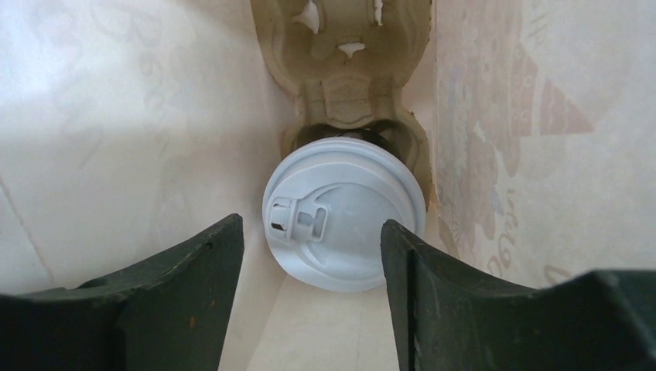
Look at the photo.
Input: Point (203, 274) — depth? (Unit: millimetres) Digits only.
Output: 100
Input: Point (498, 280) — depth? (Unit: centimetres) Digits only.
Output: 7.8
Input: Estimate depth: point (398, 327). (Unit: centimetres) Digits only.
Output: 11.3
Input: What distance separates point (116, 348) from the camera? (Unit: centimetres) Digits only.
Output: 6.1
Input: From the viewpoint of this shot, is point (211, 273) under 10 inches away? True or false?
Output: true
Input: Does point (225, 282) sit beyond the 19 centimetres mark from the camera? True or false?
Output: false
